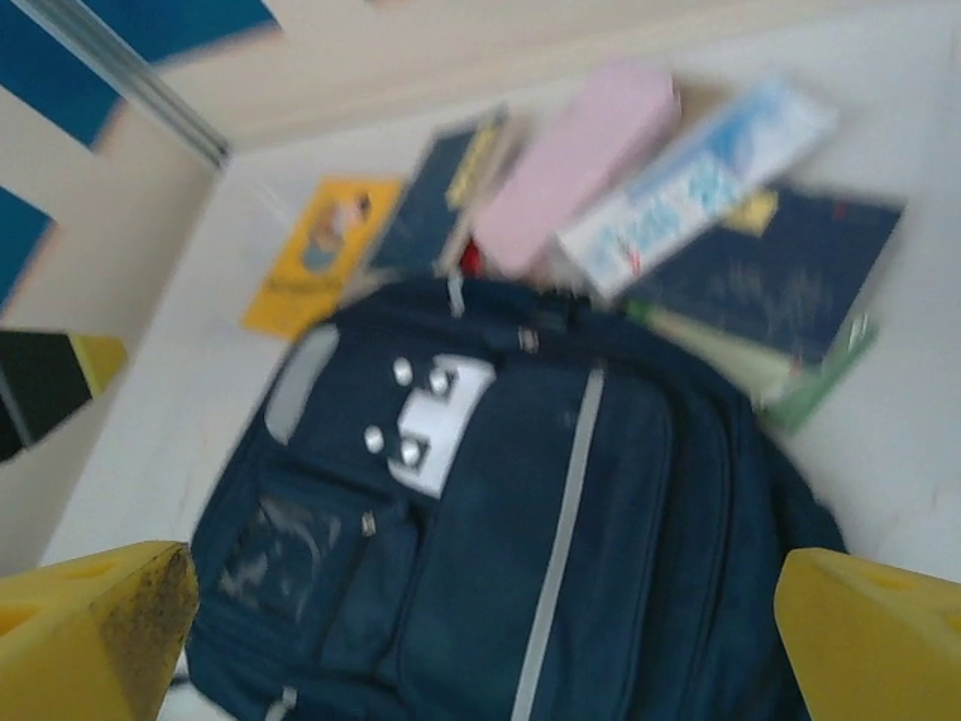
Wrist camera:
Are both of these false from the camera's view: 'the navy book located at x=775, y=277 is left of the gripper' and 'the gripper is right of the navy book'?
Yes.
After spinning the image half a turn, is the navy book on the right-hand side?
No.
